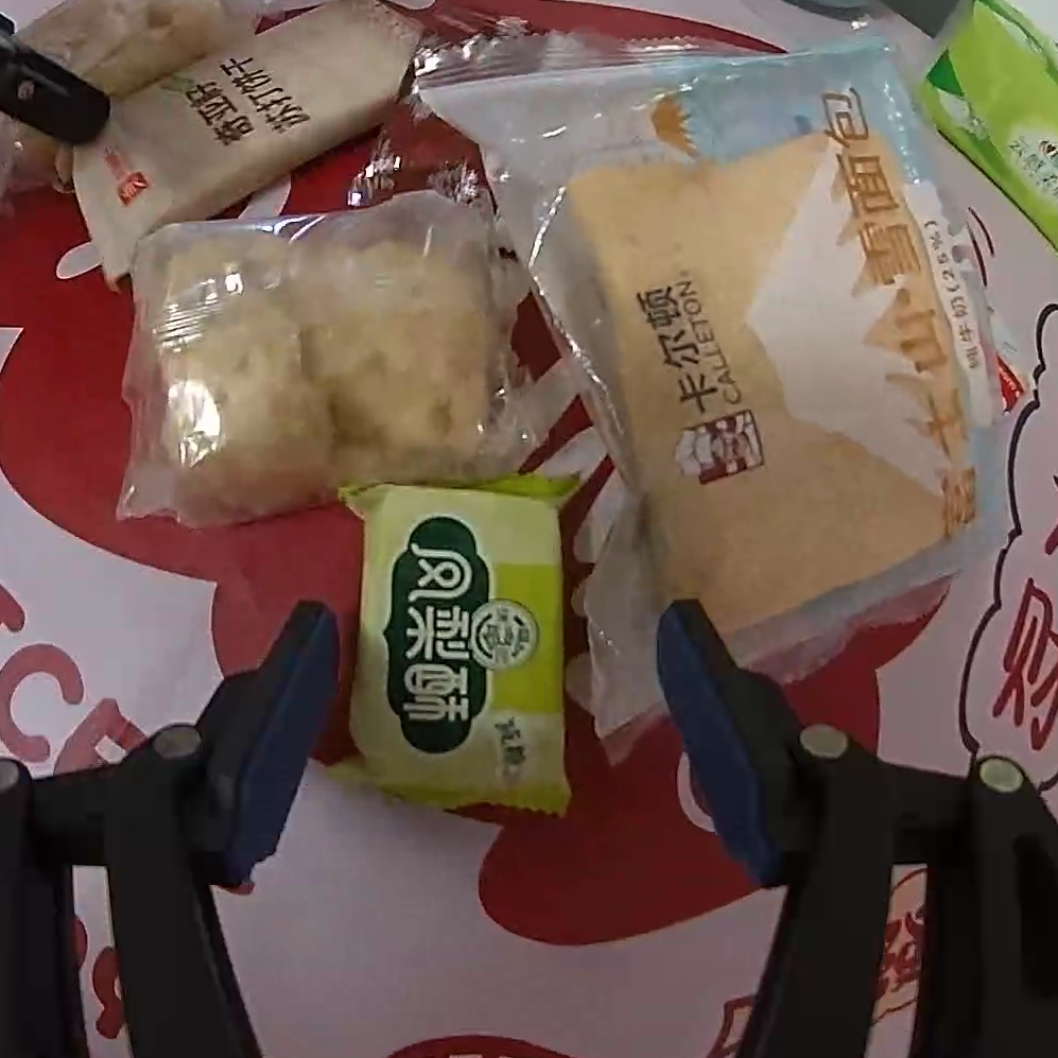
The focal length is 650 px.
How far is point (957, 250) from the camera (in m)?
0.115
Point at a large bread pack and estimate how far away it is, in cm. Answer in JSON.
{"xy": [769, 349], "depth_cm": 11.2}
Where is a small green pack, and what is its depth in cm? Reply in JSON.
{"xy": [463, 648], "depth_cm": 11.5}
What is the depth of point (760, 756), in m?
0.073
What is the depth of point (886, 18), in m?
0.248
